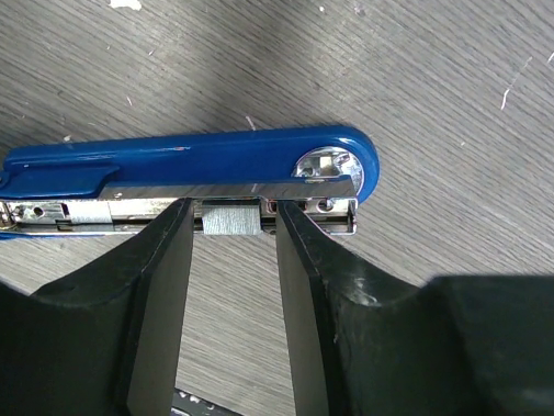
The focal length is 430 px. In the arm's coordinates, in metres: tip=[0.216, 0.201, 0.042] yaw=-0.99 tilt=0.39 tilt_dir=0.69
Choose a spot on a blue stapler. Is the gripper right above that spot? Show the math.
Blue stapler: at (90, 188)
Spot straight below the gripper: (234, 204)
Error right in the picture ≈ -0.053 m
Error up in the picture ≈ 0.001 m
Picture right, in the arm's axes = (cos(yaw), sin(yaw)) = (cos(-0.99), sin(-0.99)) = (0.549, -0.836)
Picture up, in the arm's axes = (-sin(yaw), cos(yaw)) = (0.836, 0.549)
Move = error right × picture right + error up × picture up = -0.053 × (0.549, -0.836) + 0.001 × (0.836, 0.549) = (-0.028, 0.045) m
New position = tip + move = (0.216, 0.201) + (-0.028, 0.045) = (0.188, 0.246) m
Distance to move = √((-0.028)² + 0.045²) = 0.053 m
Lined up (within 0.02 m)? 0.053 ≥ 0.02, so no
